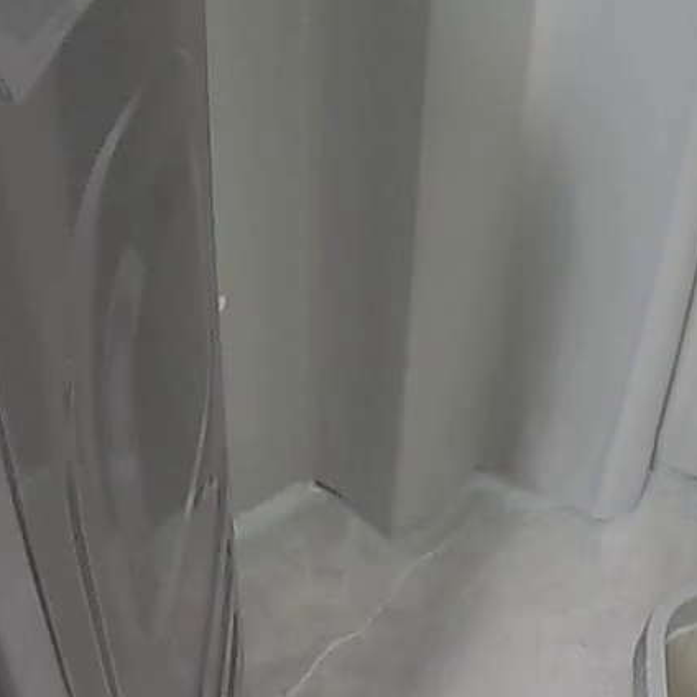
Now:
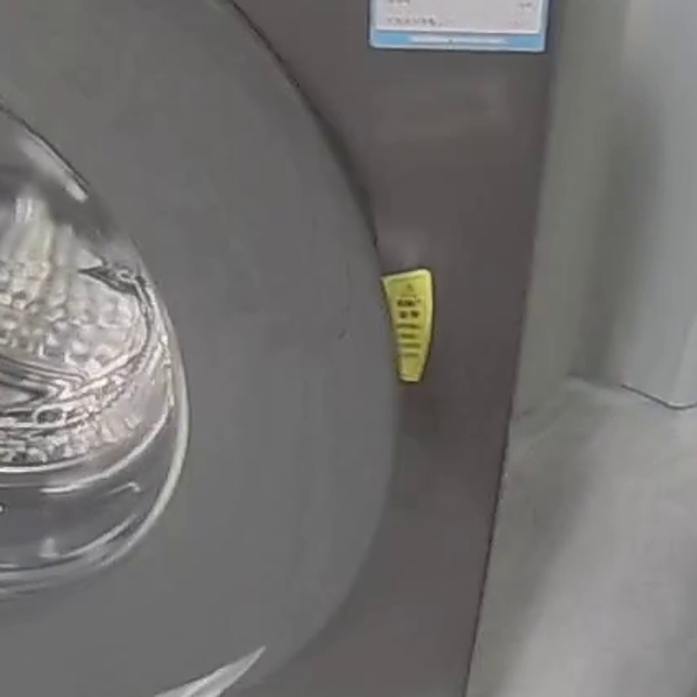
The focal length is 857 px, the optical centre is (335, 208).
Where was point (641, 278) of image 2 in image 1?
[556, 367]
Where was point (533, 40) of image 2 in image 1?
out of view
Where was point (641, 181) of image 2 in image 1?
[553, 251]
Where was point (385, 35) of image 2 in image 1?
out of view
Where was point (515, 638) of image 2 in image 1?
out of view
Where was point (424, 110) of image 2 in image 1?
out of view
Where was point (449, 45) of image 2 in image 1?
out of view
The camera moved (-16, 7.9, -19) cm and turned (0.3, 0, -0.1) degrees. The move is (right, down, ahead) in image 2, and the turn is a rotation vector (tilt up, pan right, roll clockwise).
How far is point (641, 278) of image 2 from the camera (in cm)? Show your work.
Same point in image 1: (556, 367)
Lens distortion: too large to triangulate
Depth ~ 103.8 cm
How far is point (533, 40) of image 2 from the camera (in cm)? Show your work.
Same point in image 1: out of view, so can't triangulate
Depth ~ 31.6 cm
